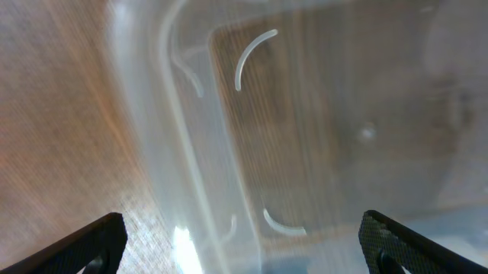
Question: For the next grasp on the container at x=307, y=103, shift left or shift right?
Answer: right

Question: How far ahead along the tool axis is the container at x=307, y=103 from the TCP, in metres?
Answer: 0.078m

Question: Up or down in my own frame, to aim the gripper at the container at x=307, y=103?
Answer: up

